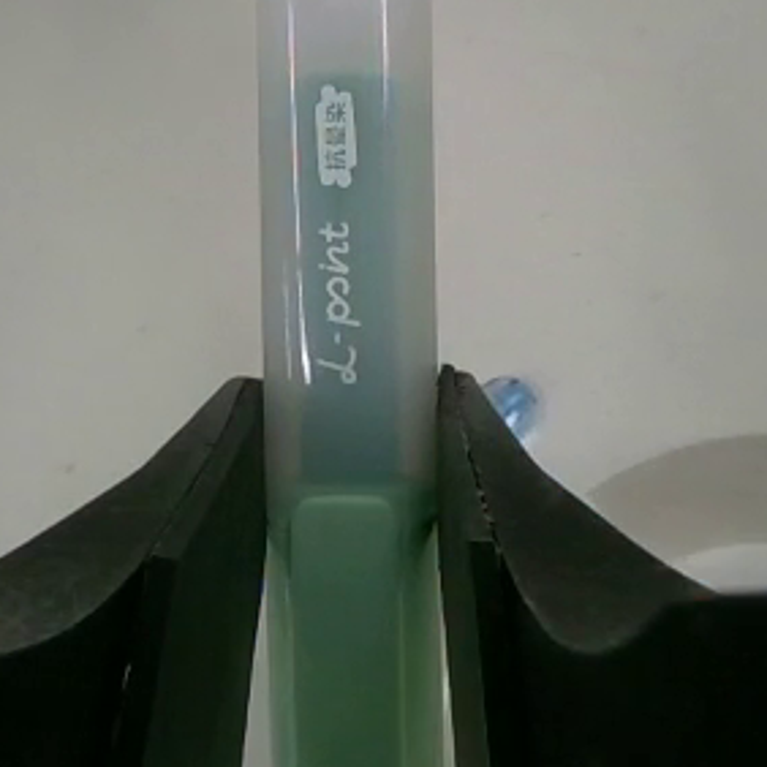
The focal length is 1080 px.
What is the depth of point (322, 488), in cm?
13.7
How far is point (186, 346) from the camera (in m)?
0.421
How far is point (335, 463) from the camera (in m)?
0.137
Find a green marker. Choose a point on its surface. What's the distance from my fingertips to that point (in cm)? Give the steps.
Where the fingertips would meet: at (356, 400), depth ~ 14.9 cm
Green marker: at (344, 1), depth ~ 14.0 cm
Ahead = object depth - fingertip depth = 14.0 - 14.9 = -0.9 cm
Right of the fingertips ~ -0.1 cm
Down from the fingertips ~ -5.3 cm
Total distance = sqrt(ahead**2 + right**2 + down**2) = sqrt((-0.9)**2 + (-0.1)**2 + (-5.3)**2) = 5.4 cm
